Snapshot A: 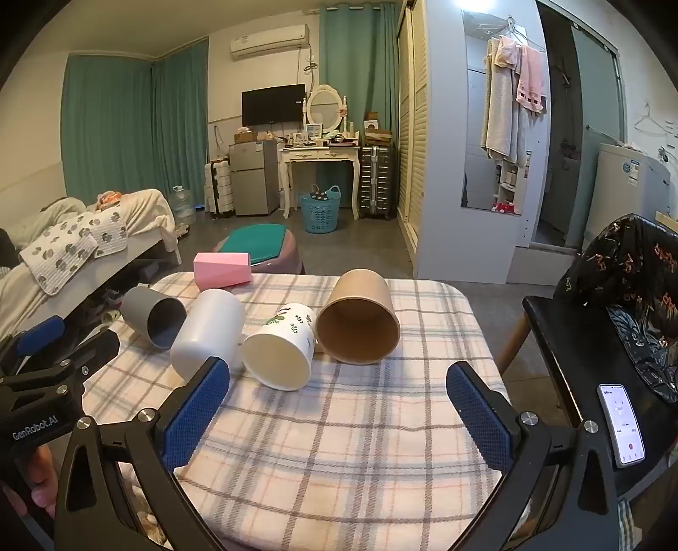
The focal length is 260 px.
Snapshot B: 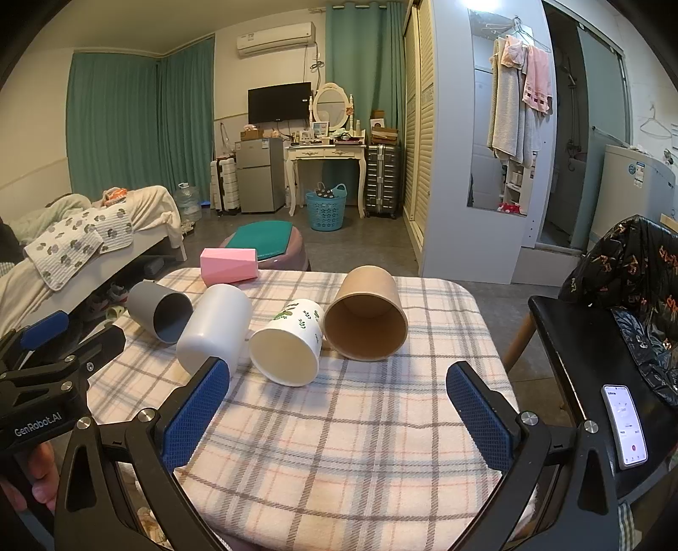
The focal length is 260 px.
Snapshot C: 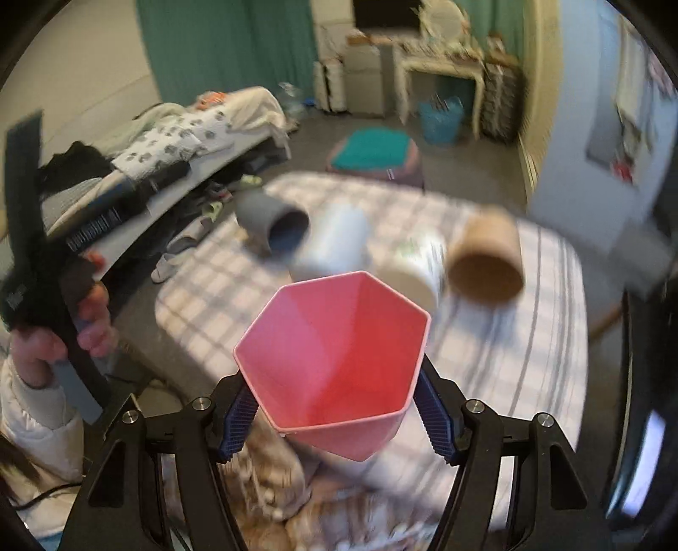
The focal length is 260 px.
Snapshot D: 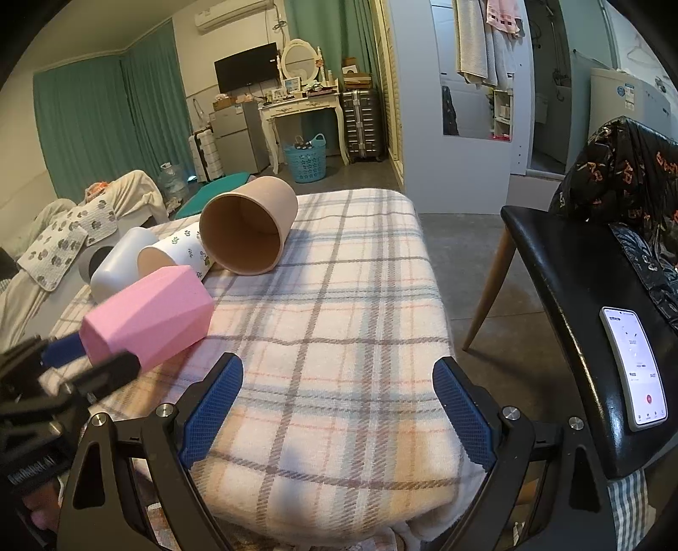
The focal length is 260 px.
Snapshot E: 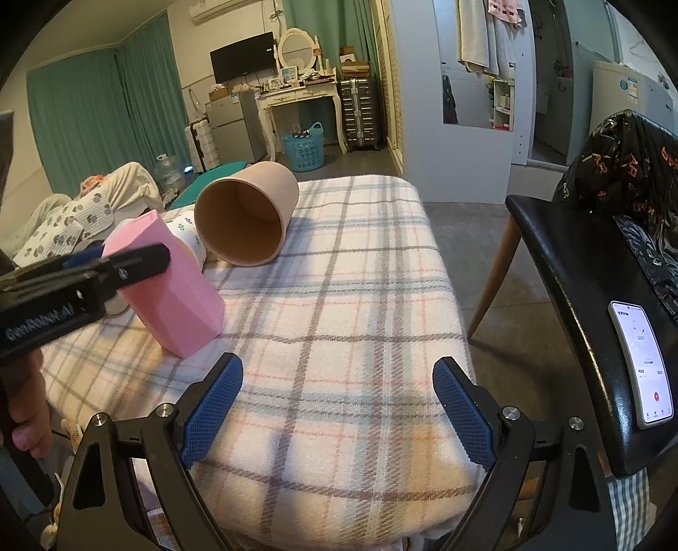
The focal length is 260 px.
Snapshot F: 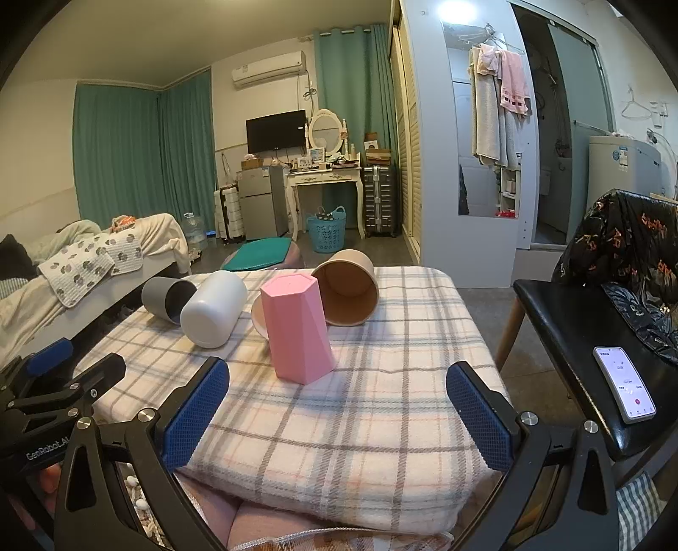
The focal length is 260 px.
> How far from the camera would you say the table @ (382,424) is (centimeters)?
19 cm.
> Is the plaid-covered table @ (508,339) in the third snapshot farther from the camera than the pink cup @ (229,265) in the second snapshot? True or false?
False.
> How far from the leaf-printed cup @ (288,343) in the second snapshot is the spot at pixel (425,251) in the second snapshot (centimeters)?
129 cm.
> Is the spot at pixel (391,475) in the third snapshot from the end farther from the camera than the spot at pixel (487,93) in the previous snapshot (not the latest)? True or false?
False.
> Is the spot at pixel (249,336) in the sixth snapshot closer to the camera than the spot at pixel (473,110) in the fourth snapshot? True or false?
True.
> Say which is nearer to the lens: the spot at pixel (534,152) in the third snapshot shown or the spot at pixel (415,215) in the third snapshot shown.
The spot at pixel (415,215) in the third snapshot shown.
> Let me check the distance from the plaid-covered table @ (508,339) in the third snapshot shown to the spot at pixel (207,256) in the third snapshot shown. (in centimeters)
44 cm.
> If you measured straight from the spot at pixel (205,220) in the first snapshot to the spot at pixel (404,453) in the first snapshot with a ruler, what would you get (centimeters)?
311 cm.
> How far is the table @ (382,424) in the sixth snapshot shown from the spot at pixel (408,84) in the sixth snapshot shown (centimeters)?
207 cm.
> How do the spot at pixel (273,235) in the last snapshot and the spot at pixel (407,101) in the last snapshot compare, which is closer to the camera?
The spot at pixel (407,101) in the last snapshot.
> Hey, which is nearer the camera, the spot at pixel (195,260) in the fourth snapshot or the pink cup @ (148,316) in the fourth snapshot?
The pink cup @ (148,316) in the fourth snapshot.
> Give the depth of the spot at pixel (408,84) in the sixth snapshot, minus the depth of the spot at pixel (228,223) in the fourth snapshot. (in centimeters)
119 cm.
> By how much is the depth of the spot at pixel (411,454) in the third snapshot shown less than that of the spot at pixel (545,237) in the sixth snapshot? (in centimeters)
126 cm.
